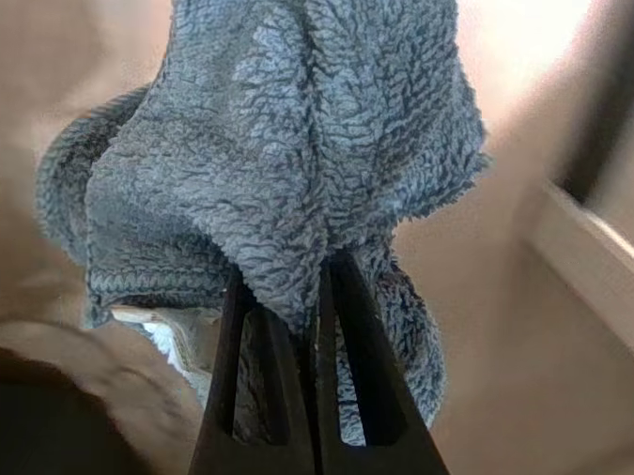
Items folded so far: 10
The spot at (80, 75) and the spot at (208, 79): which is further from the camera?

The spot at (80, 75)

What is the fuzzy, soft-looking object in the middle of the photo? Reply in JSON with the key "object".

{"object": "cloth"}

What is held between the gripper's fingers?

a fluffy cloth

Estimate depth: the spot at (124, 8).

Approximately 14.9 inches

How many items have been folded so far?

10 items

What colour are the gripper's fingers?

black

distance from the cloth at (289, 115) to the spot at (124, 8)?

Approximately 12.4 inches

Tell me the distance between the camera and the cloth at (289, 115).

Approximately 4.4 inches

